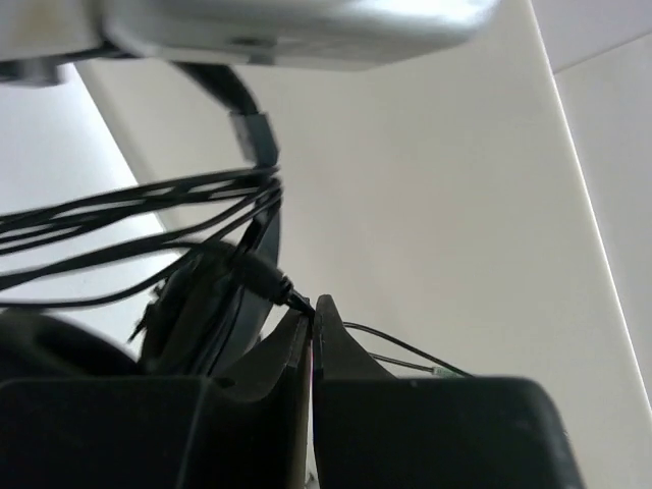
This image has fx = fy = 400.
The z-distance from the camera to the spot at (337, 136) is 47 cm.
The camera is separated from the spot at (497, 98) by 40 cm.
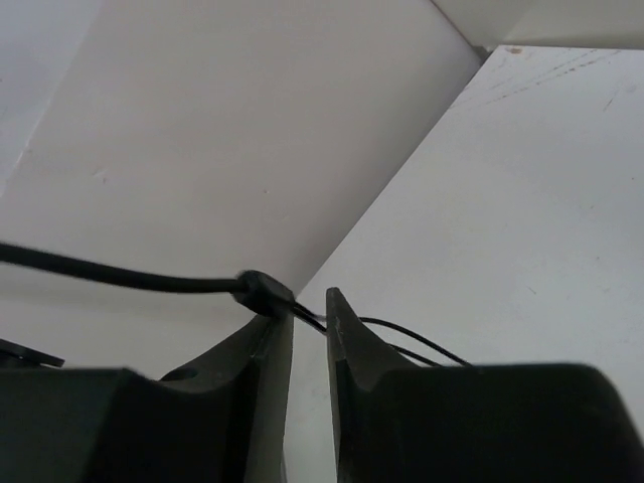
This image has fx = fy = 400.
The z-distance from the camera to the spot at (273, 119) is 75 cm.
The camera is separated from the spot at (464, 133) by 63 cm.
